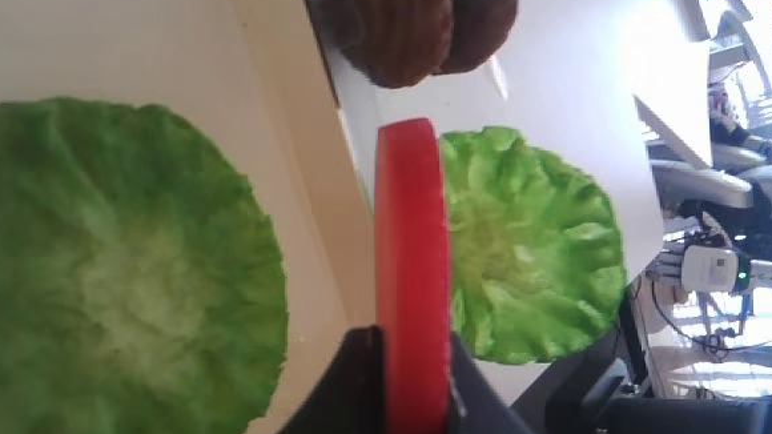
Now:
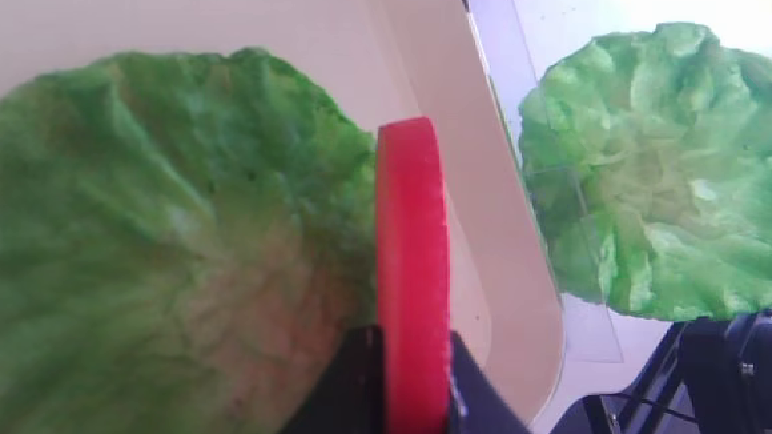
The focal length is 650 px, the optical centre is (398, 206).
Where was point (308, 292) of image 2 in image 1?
[182, 284]
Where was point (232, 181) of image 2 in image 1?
[132, 194]
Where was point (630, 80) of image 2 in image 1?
[467, 167]
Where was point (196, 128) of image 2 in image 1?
[108, 153]
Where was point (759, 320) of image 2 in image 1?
[615, 395]
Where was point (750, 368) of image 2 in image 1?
[604, 432]
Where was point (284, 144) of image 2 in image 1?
[175, 175]
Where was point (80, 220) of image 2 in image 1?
[16, 202]
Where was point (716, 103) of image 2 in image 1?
[527, 187]
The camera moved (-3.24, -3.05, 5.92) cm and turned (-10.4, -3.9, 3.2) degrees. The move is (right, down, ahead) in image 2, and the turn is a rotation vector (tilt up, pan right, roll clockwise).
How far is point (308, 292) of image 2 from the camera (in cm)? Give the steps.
Same point in image 1: (182, 284)
Lens distortion: small
Corrected for the turn = (182, 284) rotated by (10.4, 3.9, -3.2) degrees = (233, 176)
Disparity in y = 176 - 292 = -116 px
Pixels from centre = 176 - 206 = -30 px
Depth = (focal length × move down - pixels from centre × move ahead) / disparity = (650 × (-3.05) - (-30) × 5.92) / (-116) = (-1982.5 - (-177.6)) / (-116) = -1804.9 / (-116) = 15.6 cm
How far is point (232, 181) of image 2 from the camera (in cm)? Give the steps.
Same point in image 1: (132, 194)
Lens distortion: small
Corrected for the turn = (132, 194) rotated by (10.4, 3.9, -3.2) degrees = (175, 90)
Disparity in y = 90 - 181 = -91 px
Pixels from centre = 90 - 206 = -116 px
Depth = (focal length × move down - pixels from centre × move ahead) / disparity = (650 × (-3.05) - (-116) × 5.92) / (-91) = (-1982.5 - (-686.72)) / (-91) = -1295.78 / (-91) = 14.2 cm
